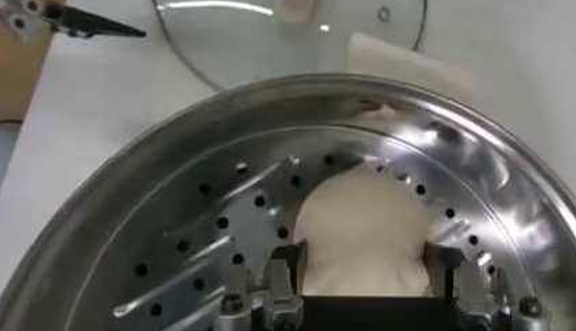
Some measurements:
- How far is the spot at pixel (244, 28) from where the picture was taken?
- about 0.439 m
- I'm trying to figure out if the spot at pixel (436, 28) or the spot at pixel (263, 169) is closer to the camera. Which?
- the spot at pixel (263, 169)
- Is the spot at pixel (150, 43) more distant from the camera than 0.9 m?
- no
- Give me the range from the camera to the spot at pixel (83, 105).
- about 0.424 m
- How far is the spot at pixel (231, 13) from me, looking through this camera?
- about 0.442 m
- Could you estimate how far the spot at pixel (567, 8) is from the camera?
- about 0.481 m
